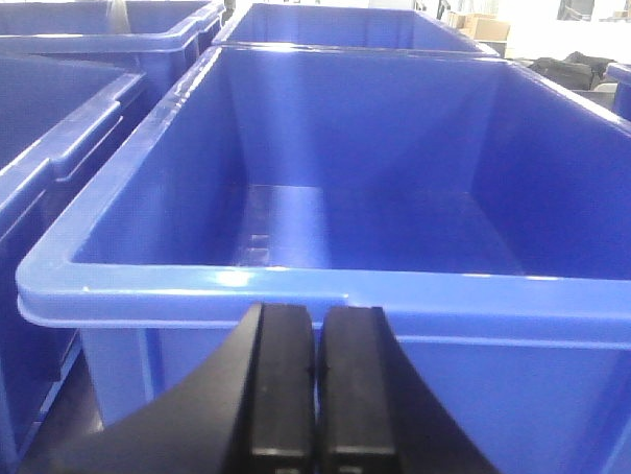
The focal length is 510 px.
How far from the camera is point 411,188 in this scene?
0.66 m

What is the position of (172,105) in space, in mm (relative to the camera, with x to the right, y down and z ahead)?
(-105, -96, 373)

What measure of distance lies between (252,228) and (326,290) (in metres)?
0.37

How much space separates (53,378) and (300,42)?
870 mm

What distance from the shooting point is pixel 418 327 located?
0.617 feet

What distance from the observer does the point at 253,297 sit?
184 millimetres

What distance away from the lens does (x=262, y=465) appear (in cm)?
7.6

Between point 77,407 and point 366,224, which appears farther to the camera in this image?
point 366,224

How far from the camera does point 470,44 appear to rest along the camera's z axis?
68.5cm

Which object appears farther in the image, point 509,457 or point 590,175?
point 590,175

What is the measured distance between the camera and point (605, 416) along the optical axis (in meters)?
0.23

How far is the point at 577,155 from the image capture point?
1.436 feet

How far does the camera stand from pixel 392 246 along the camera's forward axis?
539 millimetres

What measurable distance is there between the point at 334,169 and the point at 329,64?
0.427ft

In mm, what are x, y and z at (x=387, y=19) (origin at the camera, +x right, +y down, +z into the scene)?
(142, -430, 1008)

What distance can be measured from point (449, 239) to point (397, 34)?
0.61 meters

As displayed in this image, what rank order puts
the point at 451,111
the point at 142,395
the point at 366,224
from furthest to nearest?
the point at 451,111 > the point at 366,224 > the point at 142,395

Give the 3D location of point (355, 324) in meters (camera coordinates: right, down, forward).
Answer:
(0.008, 0.018, 0.105)

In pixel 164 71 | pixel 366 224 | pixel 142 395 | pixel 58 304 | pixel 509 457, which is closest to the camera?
pixel 58 304

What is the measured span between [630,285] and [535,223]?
0.30 metres

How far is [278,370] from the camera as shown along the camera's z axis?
0.09 meters

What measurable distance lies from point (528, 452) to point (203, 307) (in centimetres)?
16.5

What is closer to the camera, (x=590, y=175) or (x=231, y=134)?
(x=590, y=175)
